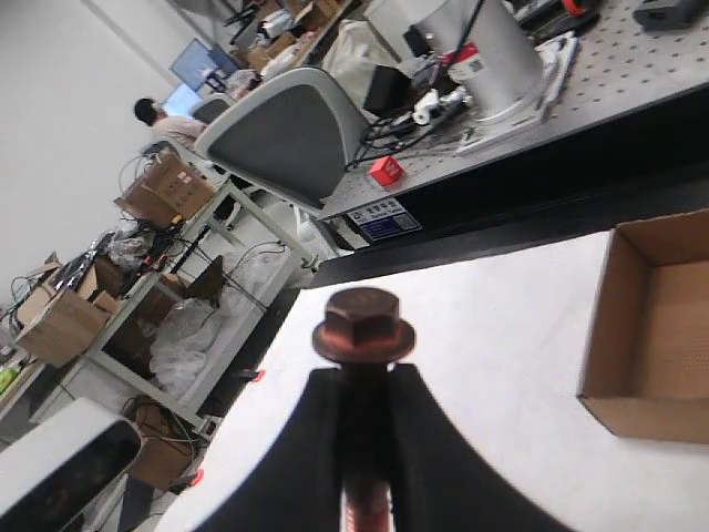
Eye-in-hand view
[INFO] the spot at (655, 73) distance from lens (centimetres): 52.0
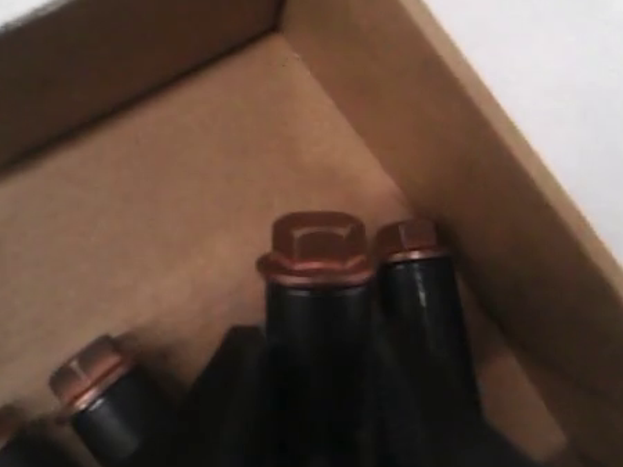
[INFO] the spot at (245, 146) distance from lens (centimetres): 16.6
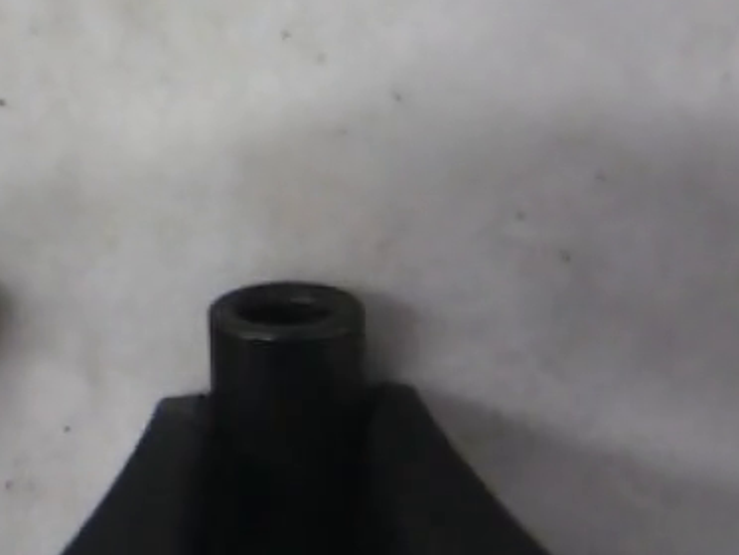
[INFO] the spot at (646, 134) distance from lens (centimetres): 10.9
